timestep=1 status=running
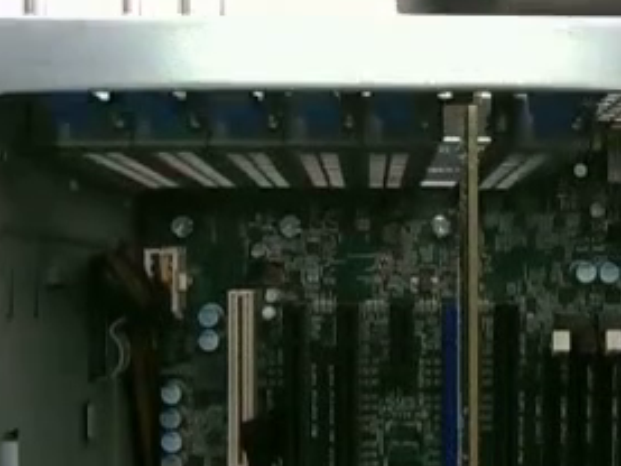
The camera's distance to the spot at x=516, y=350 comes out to 335mm.
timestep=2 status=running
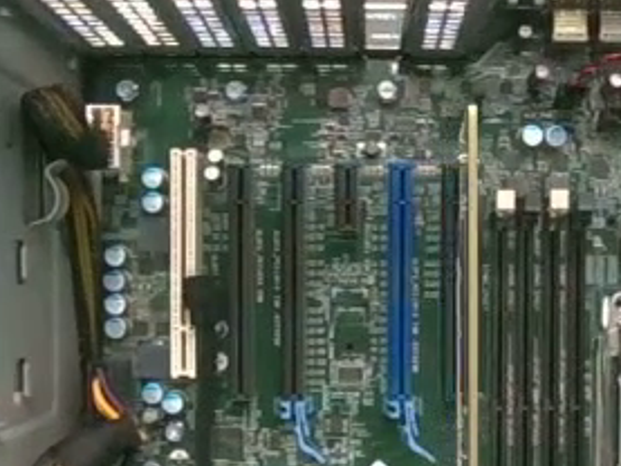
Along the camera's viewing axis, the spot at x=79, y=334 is 345mm out.
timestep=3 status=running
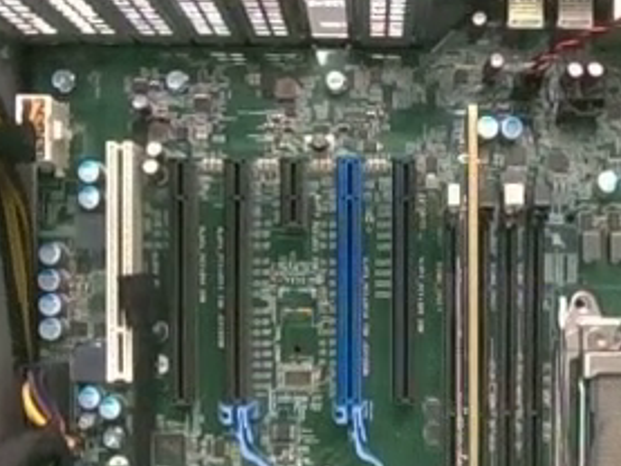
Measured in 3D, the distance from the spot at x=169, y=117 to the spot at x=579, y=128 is 153mm.
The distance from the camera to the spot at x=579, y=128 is 328mm.
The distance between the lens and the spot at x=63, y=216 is 339mm.
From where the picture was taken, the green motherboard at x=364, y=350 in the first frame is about 342mm away.
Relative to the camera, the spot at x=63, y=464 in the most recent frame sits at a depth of 319mm.
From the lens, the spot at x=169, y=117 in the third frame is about 339mm away.
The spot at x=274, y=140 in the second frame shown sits 351mm from the camera.
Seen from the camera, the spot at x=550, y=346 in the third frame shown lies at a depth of 322mm.
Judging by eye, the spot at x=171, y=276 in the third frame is 329mm from the camera.
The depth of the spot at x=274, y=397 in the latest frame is 329mm.
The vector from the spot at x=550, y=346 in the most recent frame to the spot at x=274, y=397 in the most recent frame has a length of 105mm.
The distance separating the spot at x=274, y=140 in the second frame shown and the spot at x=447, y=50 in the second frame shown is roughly 74mm.
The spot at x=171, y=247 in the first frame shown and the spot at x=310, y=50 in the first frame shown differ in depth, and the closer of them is the spot at x=310, y=50 in the first frame shown.
